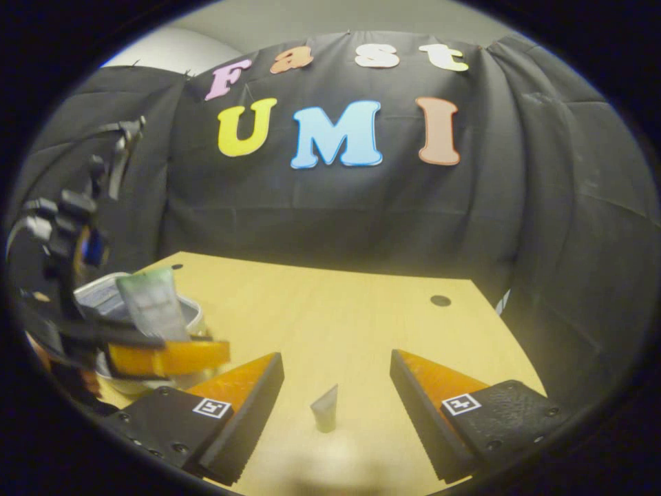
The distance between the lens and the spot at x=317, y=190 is 31.6 inches.
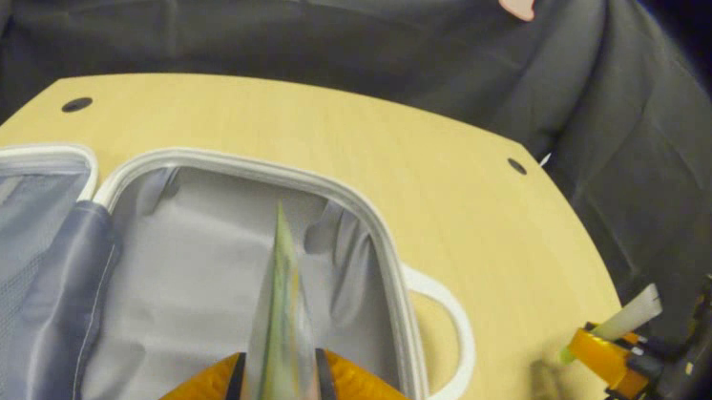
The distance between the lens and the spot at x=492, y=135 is 33.5 inches.
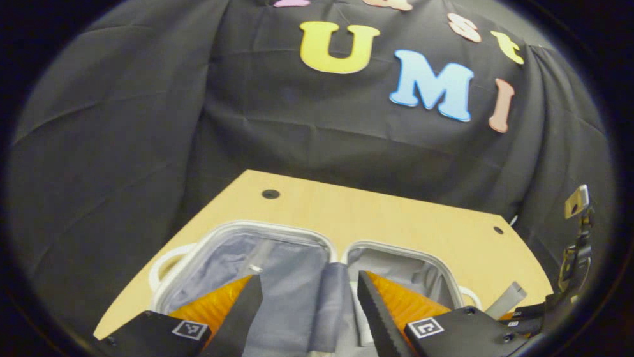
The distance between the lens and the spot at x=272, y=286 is 11.6 inches.
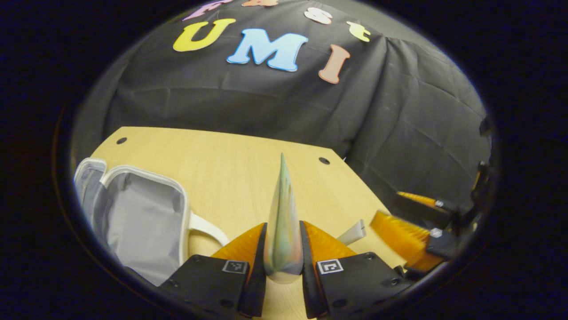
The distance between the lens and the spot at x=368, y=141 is 32.5 inches.
